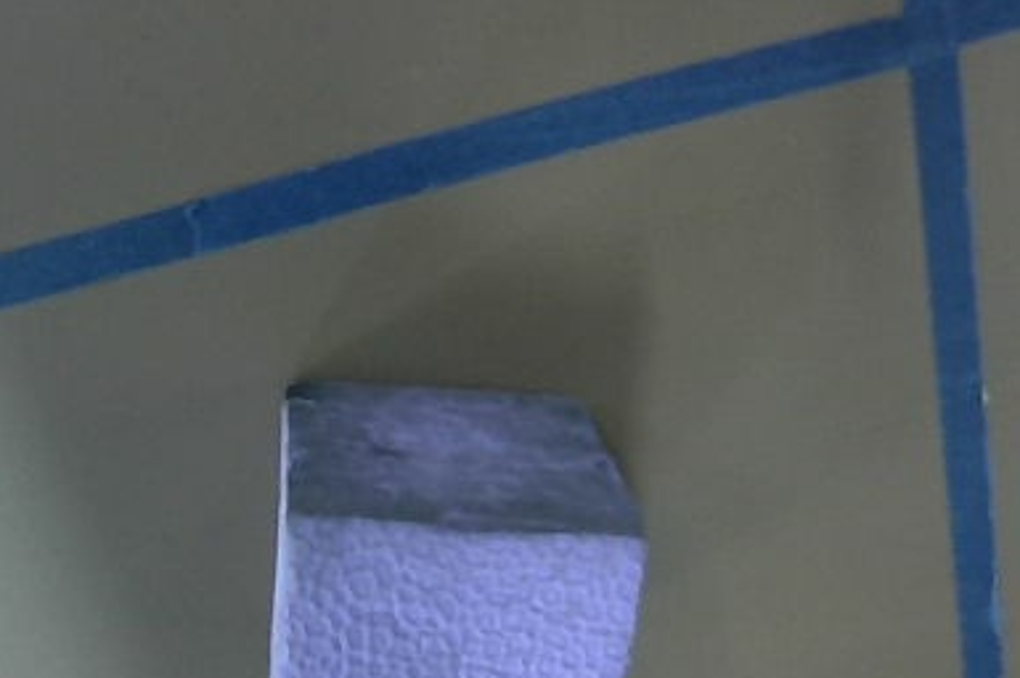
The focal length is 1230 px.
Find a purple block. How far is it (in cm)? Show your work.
Position in the image: (454, 639)
Edge pixels: (274, 604), (637, 622)
Apparent span = sqrt((637 - 274)^2 + (622 - 604)^2) = 363 px
True span: about 5.7 cm
Depth = focal length * true span / apparent span = 1230 * 5.7 / 363 = 19.3 cm
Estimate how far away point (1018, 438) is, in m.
0.26
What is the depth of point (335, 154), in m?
0.22
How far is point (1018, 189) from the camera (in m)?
0.24
